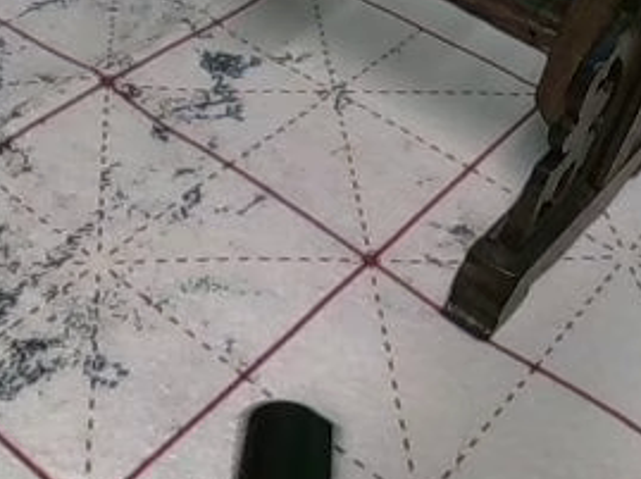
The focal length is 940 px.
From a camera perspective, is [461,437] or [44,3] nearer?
[461,437]

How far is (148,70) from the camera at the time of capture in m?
0.292

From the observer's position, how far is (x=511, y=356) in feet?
0.763

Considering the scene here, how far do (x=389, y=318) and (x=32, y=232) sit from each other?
0.311 feet

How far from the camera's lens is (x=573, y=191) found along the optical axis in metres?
0.239

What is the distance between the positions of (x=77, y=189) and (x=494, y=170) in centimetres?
11.9

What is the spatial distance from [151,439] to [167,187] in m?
0.080

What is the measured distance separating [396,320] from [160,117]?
0.096 metres

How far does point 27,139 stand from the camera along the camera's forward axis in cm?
26.4

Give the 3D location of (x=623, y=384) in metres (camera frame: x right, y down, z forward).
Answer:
(0.072, 0.035, 0.231)

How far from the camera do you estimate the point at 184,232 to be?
247 mm

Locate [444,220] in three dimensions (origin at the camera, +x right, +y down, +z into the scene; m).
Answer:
(0.033, -0.005, 0.262)

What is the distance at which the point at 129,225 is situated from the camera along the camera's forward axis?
0.807 ft

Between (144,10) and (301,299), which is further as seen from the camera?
(144,10)

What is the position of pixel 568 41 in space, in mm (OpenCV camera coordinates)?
(56, -46, 224)

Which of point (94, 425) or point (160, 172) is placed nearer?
point (94, 425)

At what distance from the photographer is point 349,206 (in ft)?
0.856

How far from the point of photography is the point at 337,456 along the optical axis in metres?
0.207

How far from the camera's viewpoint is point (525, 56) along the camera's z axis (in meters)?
0.319

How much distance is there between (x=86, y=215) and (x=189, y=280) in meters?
0.035
